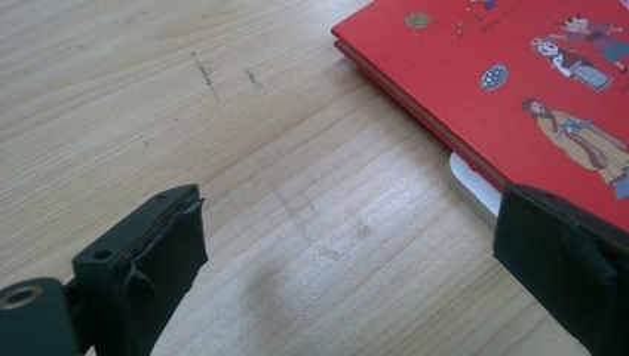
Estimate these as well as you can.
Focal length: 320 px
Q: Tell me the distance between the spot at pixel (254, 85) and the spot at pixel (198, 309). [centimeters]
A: 11.2
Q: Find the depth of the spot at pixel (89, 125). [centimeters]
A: 16.9
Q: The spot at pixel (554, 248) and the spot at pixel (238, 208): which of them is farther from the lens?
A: spot at pixel (238, 208)
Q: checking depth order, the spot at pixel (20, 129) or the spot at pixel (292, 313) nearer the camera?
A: spot at pixel (292, 313)
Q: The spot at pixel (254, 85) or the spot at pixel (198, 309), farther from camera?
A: spot at pixel (254, 85)
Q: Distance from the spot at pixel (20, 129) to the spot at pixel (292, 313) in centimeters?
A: 17.7
